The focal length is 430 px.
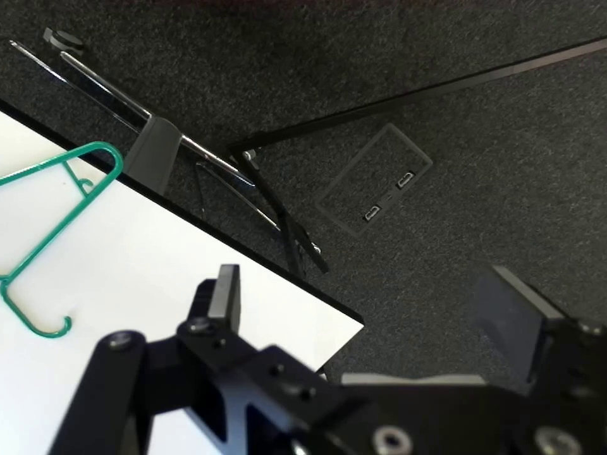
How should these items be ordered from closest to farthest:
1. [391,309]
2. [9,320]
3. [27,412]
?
[9,320] < [27,412] < [391,309]

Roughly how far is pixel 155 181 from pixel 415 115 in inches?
32.51

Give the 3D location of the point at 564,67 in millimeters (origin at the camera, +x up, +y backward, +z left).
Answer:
(465, -1315, -752)

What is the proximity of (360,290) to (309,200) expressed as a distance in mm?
417

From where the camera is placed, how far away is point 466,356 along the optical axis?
182.3 cm

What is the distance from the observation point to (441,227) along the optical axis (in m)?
1.50

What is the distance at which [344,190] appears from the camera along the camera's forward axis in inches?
54.39

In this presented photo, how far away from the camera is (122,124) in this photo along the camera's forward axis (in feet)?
3.87

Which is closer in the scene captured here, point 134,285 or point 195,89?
point 134,285

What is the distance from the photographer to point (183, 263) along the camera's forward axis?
564 millimetres

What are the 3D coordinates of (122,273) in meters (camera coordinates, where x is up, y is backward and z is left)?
(-0.061, -0.557, 0.239)

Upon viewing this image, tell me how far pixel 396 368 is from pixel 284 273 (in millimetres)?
1358

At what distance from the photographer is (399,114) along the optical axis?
4.251ft

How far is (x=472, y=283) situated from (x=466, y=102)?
674mm

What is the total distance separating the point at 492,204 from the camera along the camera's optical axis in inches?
58.79

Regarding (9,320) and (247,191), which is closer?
(9,320)

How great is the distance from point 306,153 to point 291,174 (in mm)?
80

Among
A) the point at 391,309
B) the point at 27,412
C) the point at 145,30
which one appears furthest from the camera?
the point at 391,309

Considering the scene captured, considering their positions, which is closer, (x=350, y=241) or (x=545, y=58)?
(x=545, y=58)

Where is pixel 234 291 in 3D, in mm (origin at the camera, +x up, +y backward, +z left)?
(-20, -136, 22)

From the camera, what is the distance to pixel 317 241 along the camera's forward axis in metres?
1.45

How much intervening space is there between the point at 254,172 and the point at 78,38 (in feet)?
1.83

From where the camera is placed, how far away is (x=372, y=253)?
4.950 ft
